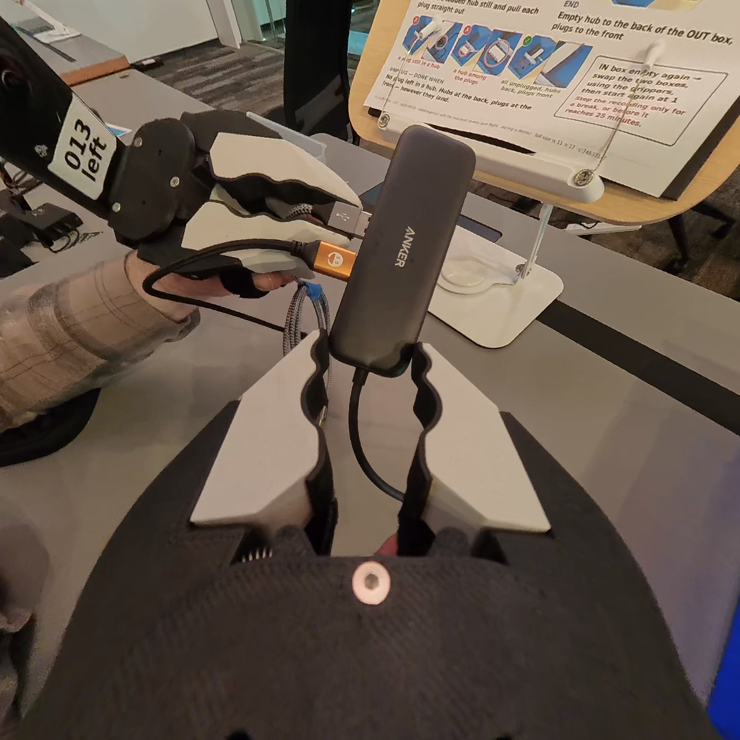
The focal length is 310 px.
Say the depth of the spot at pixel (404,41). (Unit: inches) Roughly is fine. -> 12 in
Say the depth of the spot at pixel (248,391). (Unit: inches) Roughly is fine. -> 4 in
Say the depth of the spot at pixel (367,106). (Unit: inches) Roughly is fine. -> 13 in
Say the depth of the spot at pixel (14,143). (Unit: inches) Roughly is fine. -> 5 in
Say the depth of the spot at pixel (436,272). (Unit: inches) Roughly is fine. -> 6 in
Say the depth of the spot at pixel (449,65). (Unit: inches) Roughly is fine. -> 11 in
